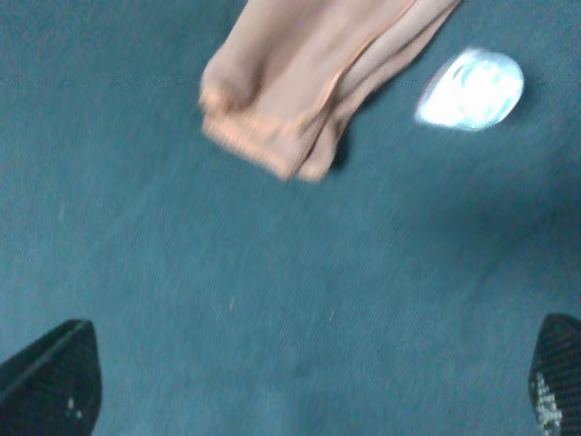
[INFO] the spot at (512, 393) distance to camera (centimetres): 37.5
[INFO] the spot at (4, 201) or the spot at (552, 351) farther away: spot at (4, 201)
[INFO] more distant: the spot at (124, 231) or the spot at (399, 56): spot at (124, 231)
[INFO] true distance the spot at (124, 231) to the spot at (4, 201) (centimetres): 8.5
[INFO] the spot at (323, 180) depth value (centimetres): 36.0
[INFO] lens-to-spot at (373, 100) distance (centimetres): 34.8
